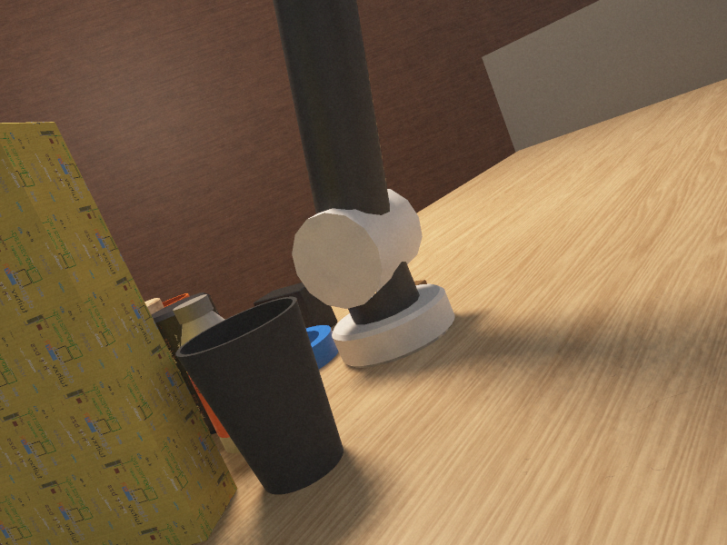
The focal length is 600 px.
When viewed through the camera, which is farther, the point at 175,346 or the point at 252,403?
the point at 175,346

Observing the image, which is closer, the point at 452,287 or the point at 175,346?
the point at 175,346

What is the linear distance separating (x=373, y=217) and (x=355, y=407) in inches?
6.68

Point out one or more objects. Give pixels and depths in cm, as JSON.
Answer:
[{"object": "cup", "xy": [267, 393], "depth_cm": 37.2}]

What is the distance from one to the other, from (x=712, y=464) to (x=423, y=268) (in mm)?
617

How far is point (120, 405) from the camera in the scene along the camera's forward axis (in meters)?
0.361

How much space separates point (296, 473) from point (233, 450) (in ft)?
0.411

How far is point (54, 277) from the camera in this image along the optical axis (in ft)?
1.135

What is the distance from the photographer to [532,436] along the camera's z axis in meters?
0.343

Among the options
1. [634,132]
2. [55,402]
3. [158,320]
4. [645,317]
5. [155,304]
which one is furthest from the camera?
[634,132]

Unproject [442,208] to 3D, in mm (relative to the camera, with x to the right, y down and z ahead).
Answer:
(183, -149, 1391)

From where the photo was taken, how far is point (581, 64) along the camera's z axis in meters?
1.755

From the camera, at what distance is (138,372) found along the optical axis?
1.218 ft

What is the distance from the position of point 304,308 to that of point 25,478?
38.7 centimetres

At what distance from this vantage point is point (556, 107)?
1844 mm

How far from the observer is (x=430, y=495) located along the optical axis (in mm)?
328

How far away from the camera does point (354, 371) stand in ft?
1.865

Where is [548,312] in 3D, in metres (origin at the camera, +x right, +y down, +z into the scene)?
(0.159, 0.034, 0.514)
